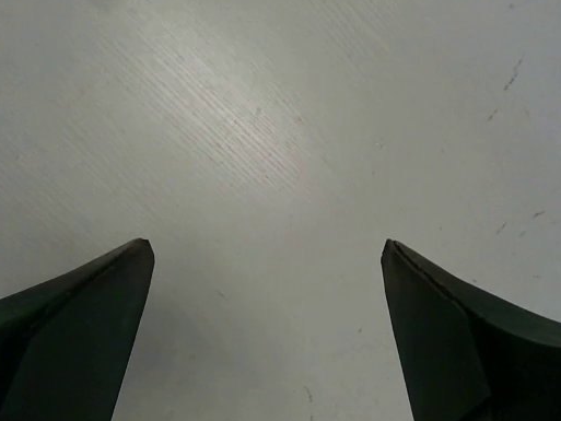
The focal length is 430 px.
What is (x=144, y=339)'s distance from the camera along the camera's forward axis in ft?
1.048

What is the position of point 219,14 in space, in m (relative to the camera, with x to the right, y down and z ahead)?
(-0.046, -0.146, 0.315)

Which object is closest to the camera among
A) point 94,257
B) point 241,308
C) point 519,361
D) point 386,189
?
point 519,361

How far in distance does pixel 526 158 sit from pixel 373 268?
0.601 ft

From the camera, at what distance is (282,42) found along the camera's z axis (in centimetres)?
32.9

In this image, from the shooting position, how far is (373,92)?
1.150ft

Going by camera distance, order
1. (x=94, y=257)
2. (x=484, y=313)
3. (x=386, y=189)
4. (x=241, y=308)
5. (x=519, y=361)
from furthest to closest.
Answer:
(x=386, y=189)
(x=241, y=308)
(x=94, y=257)
(x=484, y=313)
(x=519, y=361)

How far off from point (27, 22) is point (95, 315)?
26.5cm

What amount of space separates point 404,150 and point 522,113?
128 mm

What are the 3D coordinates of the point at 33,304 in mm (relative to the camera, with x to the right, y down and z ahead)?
(-51, 19, 88)

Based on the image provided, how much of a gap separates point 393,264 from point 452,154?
269mm

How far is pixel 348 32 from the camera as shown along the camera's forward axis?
0.341m

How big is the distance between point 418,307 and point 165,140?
0.805 feet

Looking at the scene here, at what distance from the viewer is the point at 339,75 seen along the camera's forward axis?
0.342 metres

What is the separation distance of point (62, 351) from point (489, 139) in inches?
15.19

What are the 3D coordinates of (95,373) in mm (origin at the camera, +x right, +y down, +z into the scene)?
(-46, 41, 108)

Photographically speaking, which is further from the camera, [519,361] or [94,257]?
[94,257]

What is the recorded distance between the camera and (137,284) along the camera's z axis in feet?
0.447

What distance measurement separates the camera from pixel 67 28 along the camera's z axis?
29.1 cm

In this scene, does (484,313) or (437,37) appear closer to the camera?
(484,313)

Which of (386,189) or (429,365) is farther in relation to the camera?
(386,189)

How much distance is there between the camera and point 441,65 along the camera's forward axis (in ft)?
1.196

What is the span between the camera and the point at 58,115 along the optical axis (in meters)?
0.293
